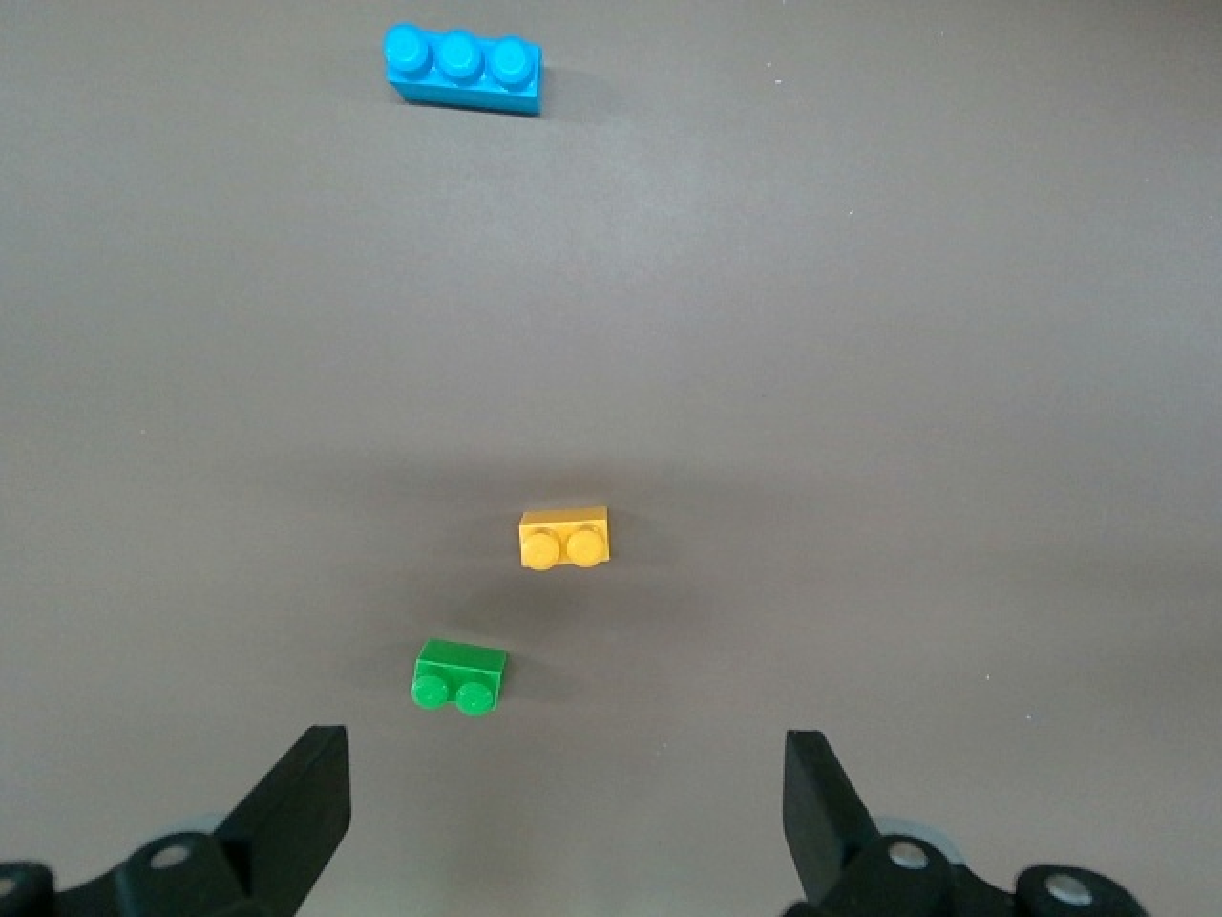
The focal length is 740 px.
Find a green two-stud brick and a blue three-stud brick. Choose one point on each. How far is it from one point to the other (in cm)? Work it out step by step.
Green two-stud brick: at (461, 677), depth ≈ 53.1 cm
Blue three-stud brick: at (463, 65), depth ≈ 44.5 cm
Difference across the image ≈ 39.4 cm
Depth difference = 53.1 - 44.5 = 8.6 cm
Distance = √(difference across the image² + depth difference²) = √(39.4² + 8.6²) = 40.3 cm
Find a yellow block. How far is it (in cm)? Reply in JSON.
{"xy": [568, 541], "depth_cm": 50.7}
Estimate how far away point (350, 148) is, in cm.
49.9
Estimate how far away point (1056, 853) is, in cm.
62.8
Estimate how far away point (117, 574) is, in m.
0.550
